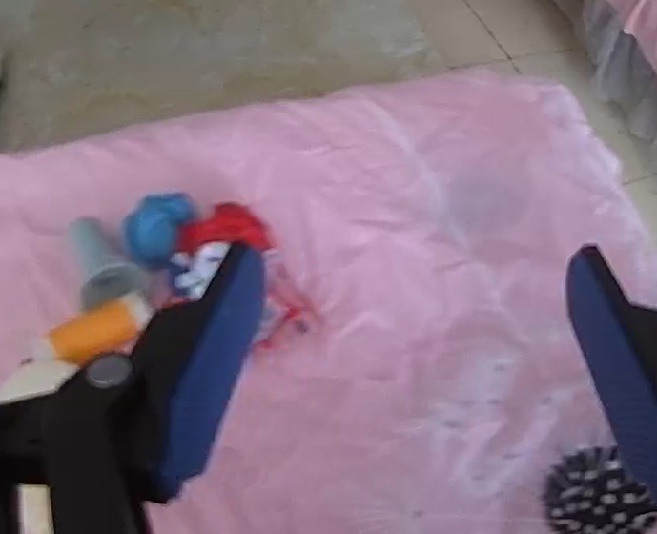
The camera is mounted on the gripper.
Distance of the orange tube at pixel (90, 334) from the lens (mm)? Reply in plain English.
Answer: From where the picture was taken, the orange tube at pixel (90, 334) is about 241 mm away.
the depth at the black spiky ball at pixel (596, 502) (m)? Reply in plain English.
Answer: From the viewpoint of this photo, the black spiky ball at pixel (596, 502) is 0.204 m away.
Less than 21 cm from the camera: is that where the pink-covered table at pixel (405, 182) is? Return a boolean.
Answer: False
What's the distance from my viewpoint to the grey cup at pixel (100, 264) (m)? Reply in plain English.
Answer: Relative to the camera, the grey cup at pixel (100, 264) sits at a depth of 0.244 m.
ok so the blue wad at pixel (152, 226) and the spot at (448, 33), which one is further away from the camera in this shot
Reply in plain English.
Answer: Between the blue wad at pixel (152, 226) and the spot at (448, 33), the more distant from the lens is the spot at (448, 33).
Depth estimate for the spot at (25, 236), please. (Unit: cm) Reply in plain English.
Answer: The spot at (25, 236) is at a depth of 27.9 cm.
